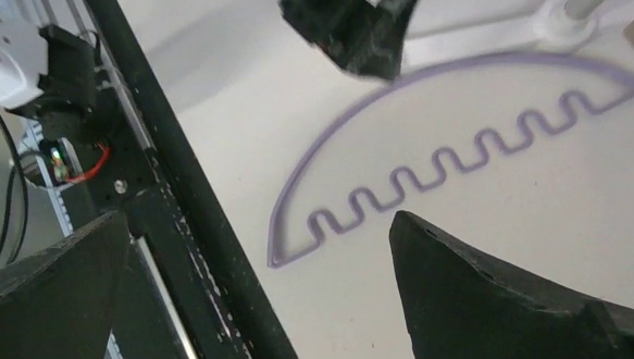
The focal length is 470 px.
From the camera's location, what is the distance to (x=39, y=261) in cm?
9.5

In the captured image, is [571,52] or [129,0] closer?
[571,52]

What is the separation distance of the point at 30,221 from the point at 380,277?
389mm

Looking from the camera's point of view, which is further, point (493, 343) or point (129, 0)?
point (129, 0)

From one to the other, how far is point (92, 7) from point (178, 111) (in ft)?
0.636

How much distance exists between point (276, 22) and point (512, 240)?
345mm

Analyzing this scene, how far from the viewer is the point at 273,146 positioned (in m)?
0.509

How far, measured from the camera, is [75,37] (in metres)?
0.408

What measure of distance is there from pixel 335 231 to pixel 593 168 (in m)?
0.260

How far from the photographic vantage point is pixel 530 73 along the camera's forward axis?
0.516m

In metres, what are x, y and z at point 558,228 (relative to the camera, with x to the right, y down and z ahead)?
(0.230, 0.047, 0.479)

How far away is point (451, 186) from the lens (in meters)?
0.492

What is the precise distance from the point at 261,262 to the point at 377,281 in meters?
0.118

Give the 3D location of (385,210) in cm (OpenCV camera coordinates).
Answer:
(6.8, 3.1, 48.9)

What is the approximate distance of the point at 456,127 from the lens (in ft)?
1.658

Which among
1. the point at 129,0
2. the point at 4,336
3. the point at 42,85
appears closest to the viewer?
the point at 4,336

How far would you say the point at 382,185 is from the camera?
1.625 feet

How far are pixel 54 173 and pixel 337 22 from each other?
14.37 inches

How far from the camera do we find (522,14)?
531 millimetres

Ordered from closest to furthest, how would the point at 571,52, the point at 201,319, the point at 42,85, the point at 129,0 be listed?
the point at 42,85 < the point at 201,319 < the point at 571,52 < the point at 129,0

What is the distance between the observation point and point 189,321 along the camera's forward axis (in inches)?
18.49

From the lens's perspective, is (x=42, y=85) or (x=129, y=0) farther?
(x=129, y=0)

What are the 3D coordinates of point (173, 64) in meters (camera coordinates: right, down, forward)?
(-0.170, -0.136, 0.537)
